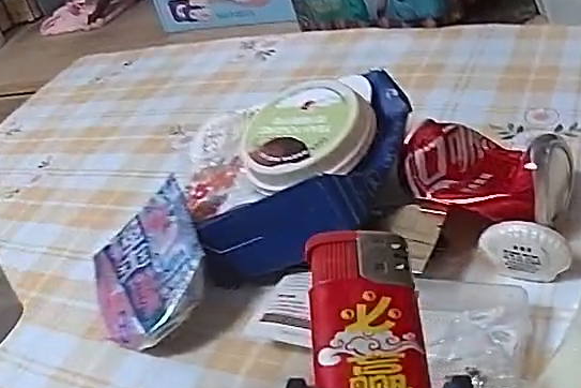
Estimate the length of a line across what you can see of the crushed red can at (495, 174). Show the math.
True size: about 10.3 cm
Edges: (400, 164), (571, 183)
Size in pixels = sqrt((571 - 400)^2 + (183 - 164)^2) = 172 px
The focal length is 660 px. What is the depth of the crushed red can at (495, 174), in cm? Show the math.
Distance from the camera = focal length * true size / size in pixels = 660 * 10.3 / 172 = 39.5 cm
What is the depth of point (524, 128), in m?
0.488
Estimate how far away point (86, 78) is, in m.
0.783
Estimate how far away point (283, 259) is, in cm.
38.4
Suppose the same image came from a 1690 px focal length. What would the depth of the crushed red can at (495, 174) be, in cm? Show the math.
Distance from the camera = focal length * true size / size in pixels = 1690 * 10.3 / 172 = 101.2 cm
